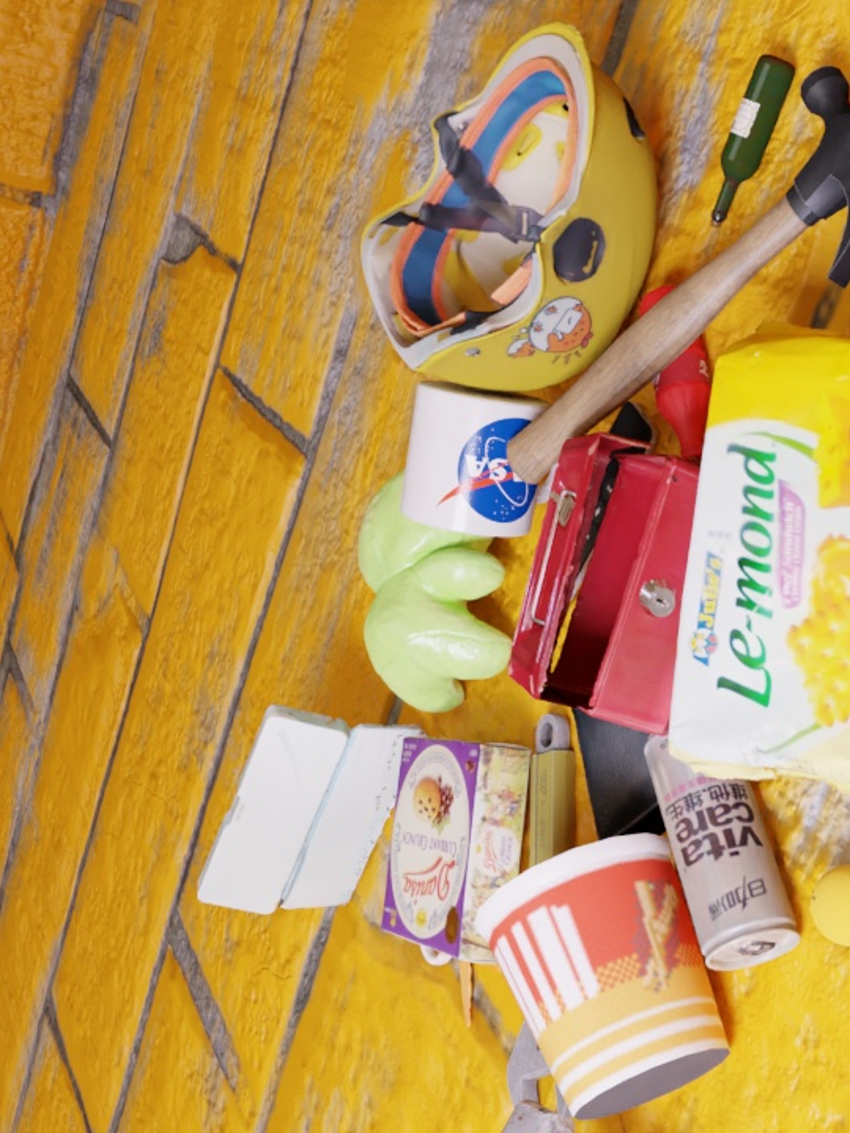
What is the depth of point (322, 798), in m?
1.134
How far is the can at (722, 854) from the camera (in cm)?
80.5
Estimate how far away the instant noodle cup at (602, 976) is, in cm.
82.3
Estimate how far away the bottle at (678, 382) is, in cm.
90.3
